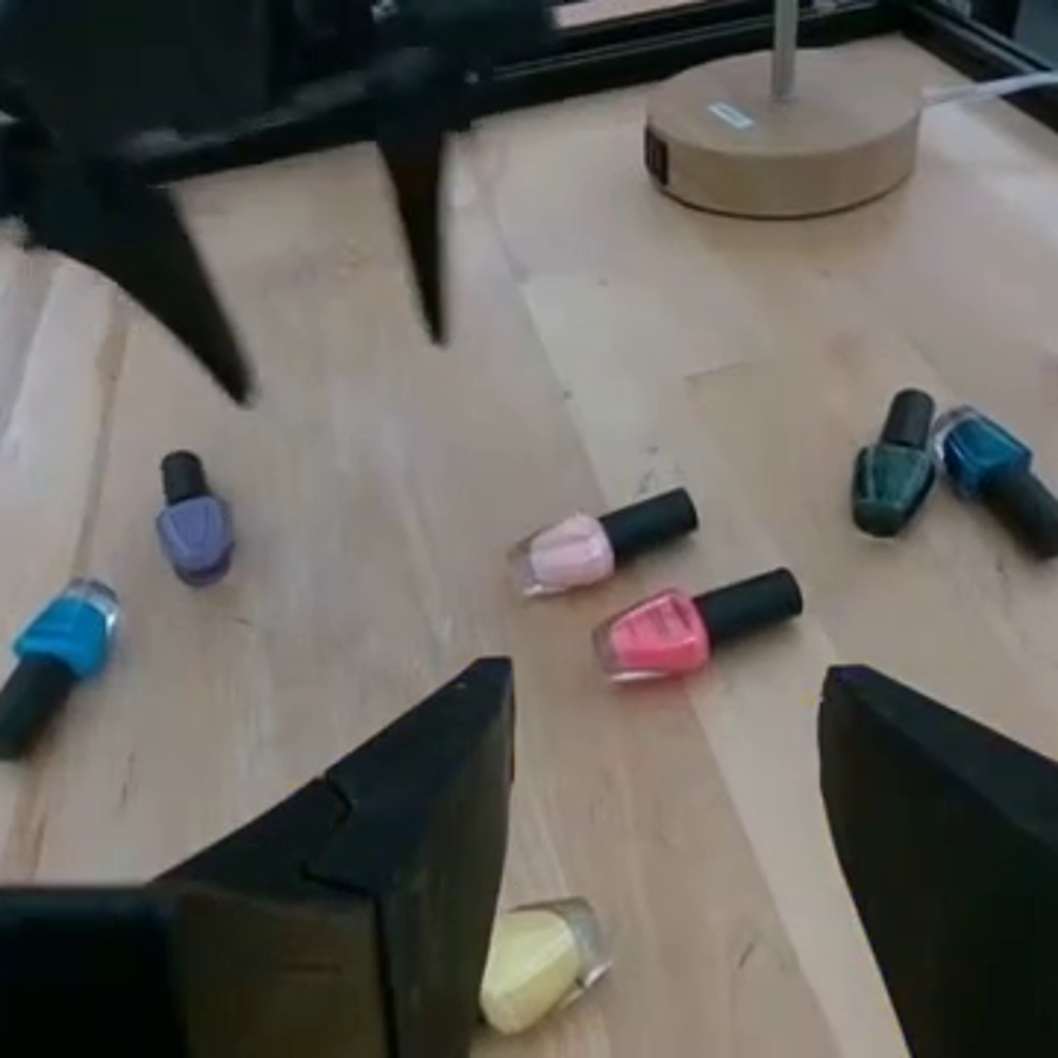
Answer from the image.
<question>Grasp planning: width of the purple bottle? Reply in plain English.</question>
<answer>About 2.5cm across.</answer>
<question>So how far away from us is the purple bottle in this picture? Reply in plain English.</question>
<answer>32.5cm.</answer>
